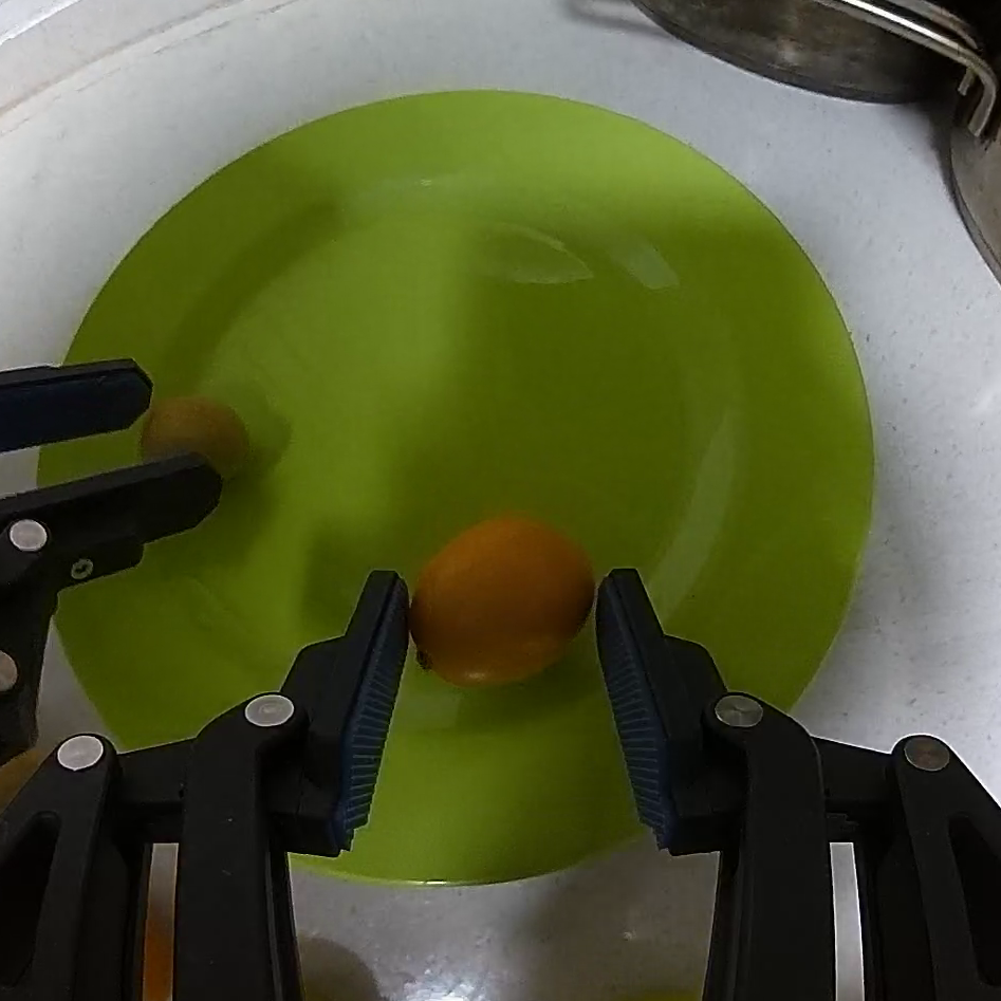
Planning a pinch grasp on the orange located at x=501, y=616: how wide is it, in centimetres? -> Roughly 3.2 centimetres
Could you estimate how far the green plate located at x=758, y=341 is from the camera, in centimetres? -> Roughly 15.9 centimetres
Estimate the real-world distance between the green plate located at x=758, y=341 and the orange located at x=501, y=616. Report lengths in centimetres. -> Roughly 9.7 centimetres
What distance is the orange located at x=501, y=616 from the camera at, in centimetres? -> Roughly 11.4 centimetres
